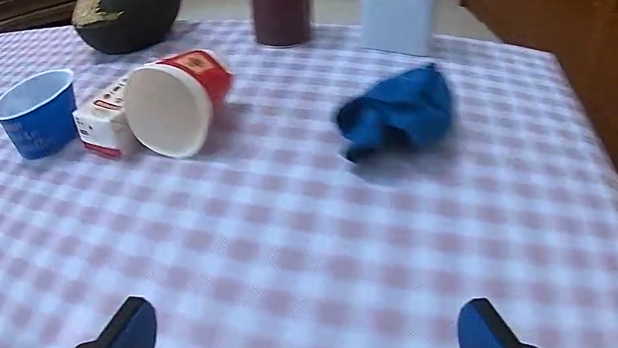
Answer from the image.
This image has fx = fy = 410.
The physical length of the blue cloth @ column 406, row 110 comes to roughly 0.08 m.
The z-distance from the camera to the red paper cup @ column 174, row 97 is 0.27 m.
